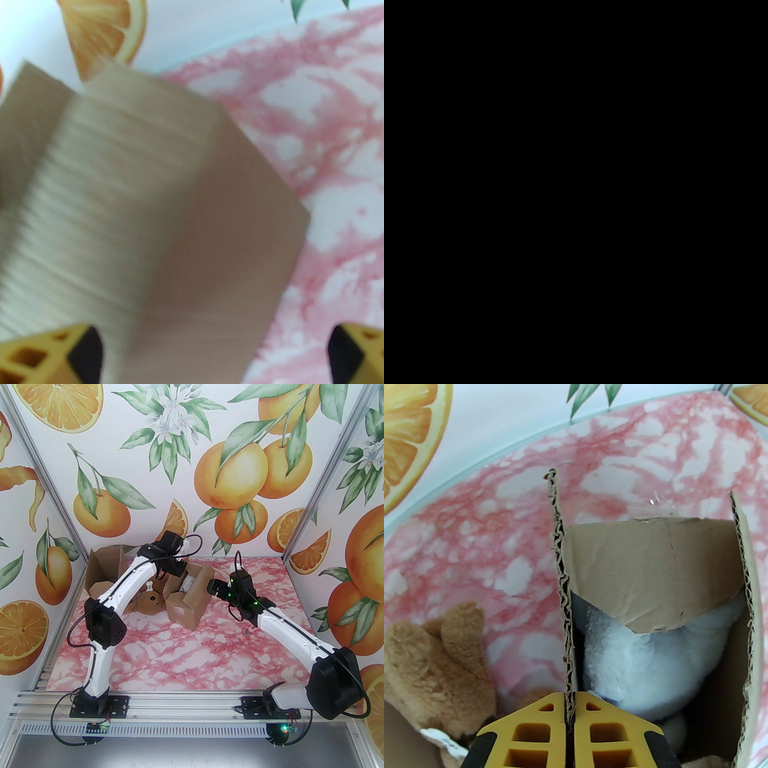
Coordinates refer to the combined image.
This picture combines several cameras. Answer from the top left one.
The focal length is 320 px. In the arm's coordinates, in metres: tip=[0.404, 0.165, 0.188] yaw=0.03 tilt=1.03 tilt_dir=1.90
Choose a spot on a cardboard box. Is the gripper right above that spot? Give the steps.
Cardboard box: at (143, 226)
Spot straight below the gripper: (318, 338)
Gap right in the image ≈ -0.033 m
Gap up in the image ≈ 0.045 m
Image right, in the arm's axes = (cos(yaw), sin(yaw)) = (cos(0.03), sin(0.03)) = (1.000, 0.030)
Image up, in the arm's axes = (-sin(yaw), cos(yaw)) = (-0.030, 1.000)
Move = gap right × image right + gap up × image up = -0.033 × (1.000, 0.030) + 0.045 × (-0.030, 1.000) = (-0.034, 0.044) m
Goal = tip + move = (0.404, 0.165) + (-0.034, 0.044) = (0.370, 0.209) m
Distance to move = √((-0.034)² + 0.044²) = 0.056 m
Lined up (within 0.02 m)? 0.056 ≥ 0.02, so no
